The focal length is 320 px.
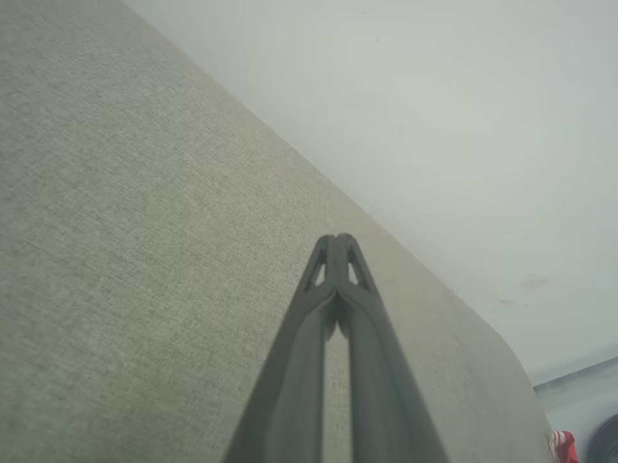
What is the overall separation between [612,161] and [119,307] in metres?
0.826

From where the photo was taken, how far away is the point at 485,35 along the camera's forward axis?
0.467 m

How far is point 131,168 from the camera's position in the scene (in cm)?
22.5

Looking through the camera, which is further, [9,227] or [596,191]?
[596,191]

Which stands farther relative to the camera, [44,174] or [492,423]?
[492,423]

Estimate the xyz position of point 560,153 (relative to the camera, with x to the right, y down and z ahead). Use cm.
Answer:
(49.9, -15.6, 56.1)

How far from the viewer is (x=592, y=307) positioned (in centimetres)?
79.1

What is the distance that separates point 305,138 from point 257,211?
0.376 m

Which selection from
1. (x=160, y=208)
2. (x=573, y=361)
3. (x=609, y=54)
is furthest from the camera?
(x=573, y=361)

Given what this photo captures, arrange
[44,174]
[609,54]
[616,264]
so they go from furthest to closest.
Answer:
[616,264] > [609,54] > [44,174]

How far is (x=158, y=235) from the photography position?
209mm

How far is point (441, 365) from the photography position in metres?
0.340

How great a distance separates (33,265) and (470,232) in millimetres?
738

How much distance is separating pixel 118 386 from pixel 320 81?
0.532m

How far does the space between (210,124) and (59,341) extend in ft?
0.755

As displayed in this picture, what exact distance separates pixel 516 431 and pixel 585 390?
2.864 feet

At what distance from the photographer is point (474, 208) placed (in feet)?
2.162

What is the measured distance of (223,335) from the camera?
0.200m

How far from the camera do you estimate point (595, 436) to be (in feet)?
2.683

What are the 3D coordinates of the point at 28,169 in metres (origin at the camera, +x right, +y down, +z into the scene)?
(-0.152, -0.034, 0.181)

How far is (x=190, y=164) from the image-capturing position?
26.3cm

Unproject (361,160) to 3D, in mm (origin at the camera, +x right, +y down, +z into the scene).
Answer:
(106, -145, 628)

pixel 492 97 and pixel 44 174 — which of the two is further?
pixel 492 97
